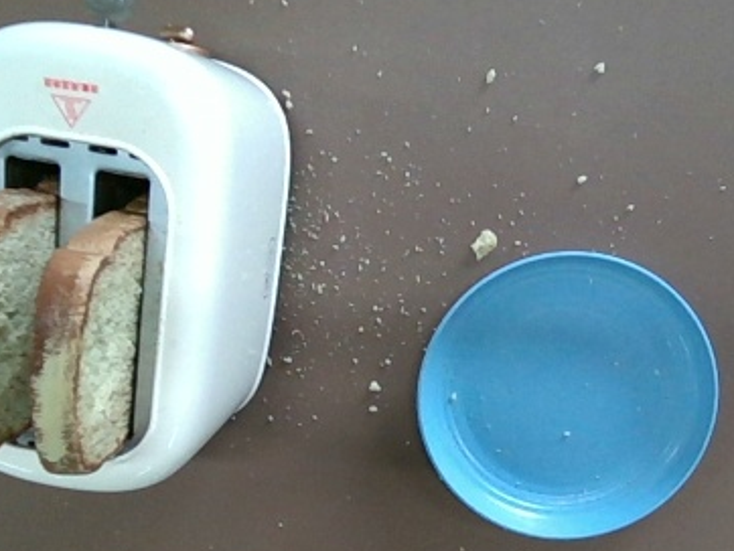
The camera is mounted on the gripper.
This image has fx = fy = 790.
From the camera's point of view, which is nearer: the surface at 234,148 or the surface at 339,513? Answer in a sentence.
Answer:
The closer one is the surface at 234,148.
what is distance of the surface at 337,304 to the camera
Answer in a sentence.
Answer:
The camera is 53.1 cm from the surface at 337,304.
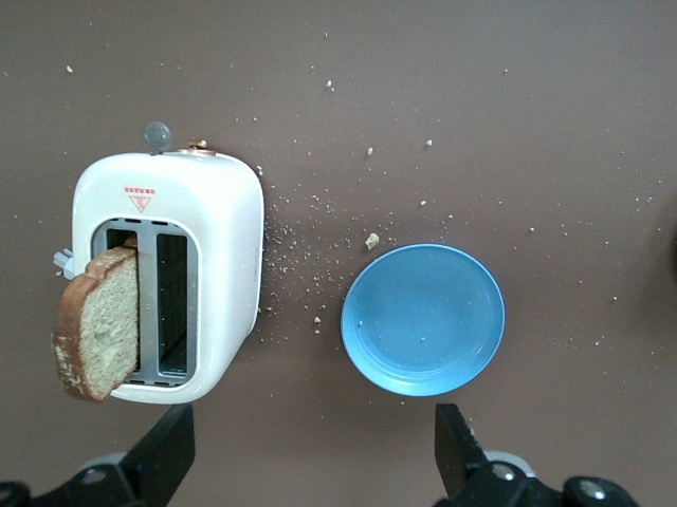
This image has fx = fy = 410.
what is distance of the surface at 425,251 to the camera
Answer in a sentence.
Answer:
The camera is 48.1 cm from the surface at 425,251.
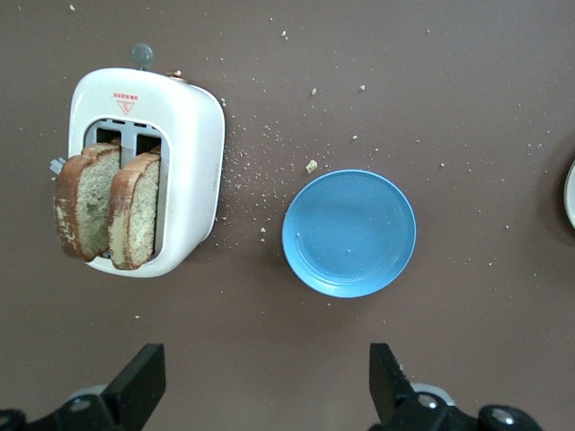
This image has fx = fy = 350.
what is distance of the surface at 424,146 to the camera
Answer in a sentence.
Answer:
The camera is 50.4 cm from the surface at 424,146.
